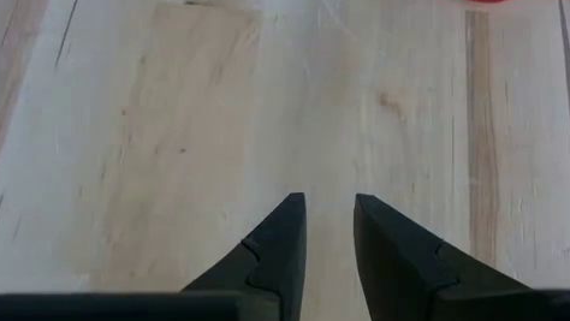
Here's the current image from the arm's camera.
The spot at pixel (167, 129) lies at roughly 152 mm from the camera.
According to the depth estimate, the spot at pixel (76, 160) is 149 mm from the camera.
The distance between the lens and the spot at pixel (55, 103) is 154 mm.
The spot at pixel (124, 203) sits 145 mm from the camera.
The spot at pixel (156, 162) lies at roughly 149 mm from the camera.
